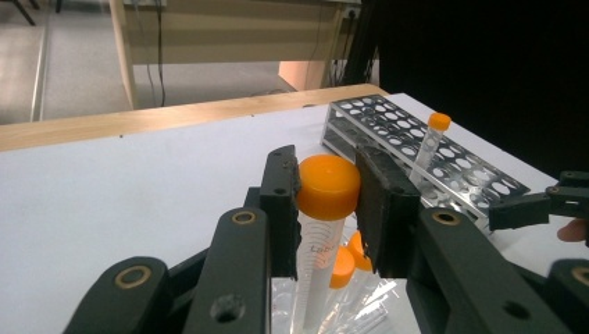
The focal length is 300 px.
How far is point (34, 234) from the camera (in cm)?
27.3
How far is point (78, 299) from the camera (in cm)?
23.6
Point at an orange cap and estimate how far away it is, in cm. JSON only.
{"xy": [345, 266], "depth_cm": 15.6}
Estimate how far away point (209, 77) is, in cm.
228.8
